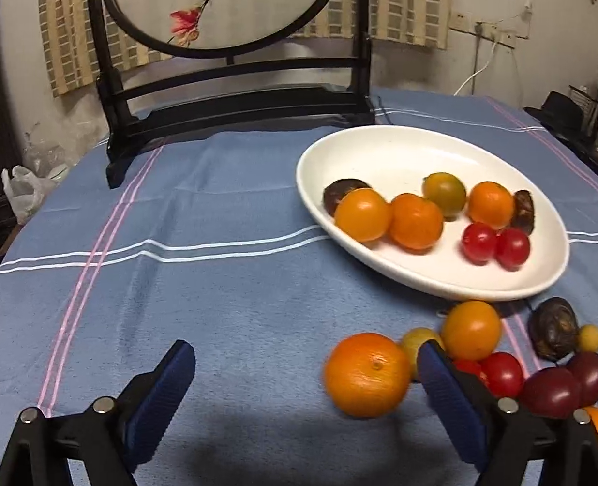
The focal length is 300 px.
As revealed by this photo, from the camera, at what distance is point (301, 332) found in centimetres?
17.1

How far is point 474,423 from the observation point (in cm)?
6.0

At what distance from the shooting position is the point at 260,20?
289 mm

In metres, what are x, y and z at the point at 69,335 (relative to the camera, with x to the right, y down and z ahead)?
(-0.172, 0.065, 0.165)

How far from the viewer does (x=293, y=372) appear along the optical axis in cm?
15.3

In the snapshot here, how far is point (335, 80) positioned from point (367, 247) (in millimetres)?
975

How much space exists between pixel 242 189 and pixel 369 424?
237 millimetres

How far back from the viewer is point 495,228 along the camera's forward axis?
216 mm

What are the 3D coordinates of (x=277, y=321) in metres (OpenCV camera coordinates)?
(-0.013, 0.048, 0.177)

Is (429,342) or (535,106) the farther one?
(535,106)

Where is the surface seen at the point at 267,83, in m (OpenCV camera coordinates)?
(-0.115, -0.576, 0.955)

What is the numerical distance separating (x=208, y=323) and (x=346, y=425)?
104mm

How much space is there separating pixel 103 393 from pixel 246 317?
0.355 feet

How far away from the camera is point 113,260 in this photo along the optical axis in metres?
0.22

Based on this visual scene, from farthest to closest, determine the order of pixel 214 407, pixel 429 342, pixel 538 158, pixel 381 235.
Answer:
pixel 538 158, pixel 381 235, pixel 214 407, pixel 429 342

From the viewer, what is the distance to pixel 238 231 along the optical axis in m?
0.24

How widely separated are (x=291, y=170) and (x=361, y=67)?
0.18 m

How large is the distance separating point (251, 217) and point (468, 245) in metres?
0.18

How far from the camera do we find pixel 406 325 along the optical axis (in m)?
0.17

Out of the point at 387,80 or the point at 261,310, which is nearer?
the point at 261,310

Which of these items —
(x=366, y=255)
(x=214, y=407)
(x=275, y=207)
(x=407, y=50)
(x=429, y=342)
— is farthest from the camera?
(x=407, y=50)

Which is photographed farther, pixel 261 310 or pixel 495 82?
pixel 495 82

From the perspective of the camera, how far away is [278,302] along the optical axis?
7.38 inches
